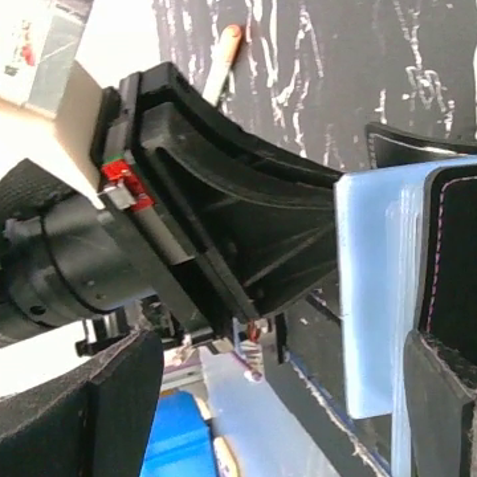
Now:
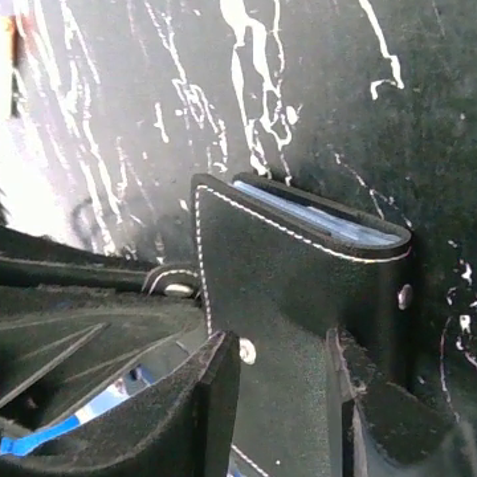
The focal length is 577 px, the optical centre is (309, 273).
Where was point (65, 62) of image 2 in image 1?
[289, 61]
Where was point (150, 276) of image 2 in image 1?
hidden
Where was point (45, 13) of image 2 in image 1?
[279, 20]
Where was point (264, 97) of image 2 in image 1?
out of view
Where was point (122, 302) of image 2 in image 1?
hidden
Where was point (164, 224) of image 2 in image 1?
hidden
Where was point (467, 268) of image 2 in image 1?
out of view
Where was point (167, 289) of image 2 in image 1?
hidden
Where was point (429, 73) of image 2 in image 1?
out of view
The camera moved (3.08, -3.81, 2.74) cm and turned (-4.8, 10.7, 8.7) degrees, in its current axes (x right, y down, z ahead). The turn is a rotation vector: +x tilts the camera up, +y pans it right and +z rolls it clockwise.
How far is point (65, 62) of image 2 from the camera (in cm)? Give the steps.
In image 1: (289, 61)
Lens distortion: small
With the camera's turn undone = (289, 61) rotated by (4.8, -10.7, -8.7) degrees = (138, 11)
Parallax in x = 138 − 65 = 73 px
Pixels from centre = 138 − 309 = -171 px
Depth = (focal length × move right − pixels from centre × move ahead) ÷ parallax = (577 × 3.08 − (-171) × 2.74) ÷ 73 = (1777.16 − (-468.54)) ÷ 73 = 2245.7 ÷ 73 = 30.8 cm
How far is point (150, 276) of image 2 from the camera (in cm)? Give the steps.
In image 1: hidden, so can't triangulate
Estimated depth ≈ 20.0 cm
